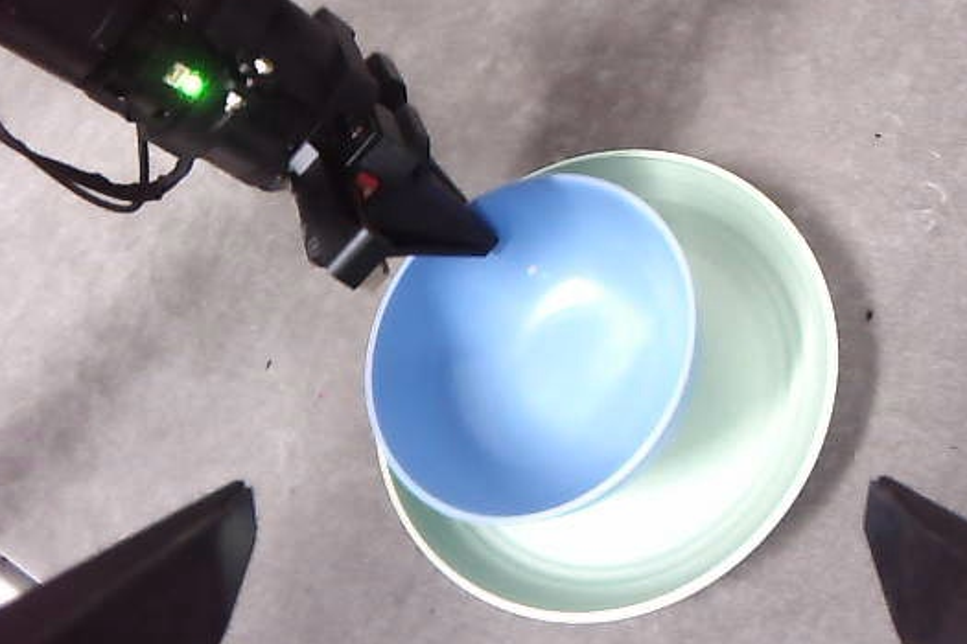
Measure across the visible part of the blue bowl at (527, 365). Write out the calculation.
Physical size ≈ 13.6 cm
Opposite edges: (397, 473), (671, 233)
Apparent size = sqrt((671 - 397)^2 + (473 - 233)^2) = 364 px
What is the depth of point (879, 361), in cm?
31.8
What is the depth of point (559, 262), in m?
0.361
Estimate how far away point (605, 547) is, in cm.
33.3
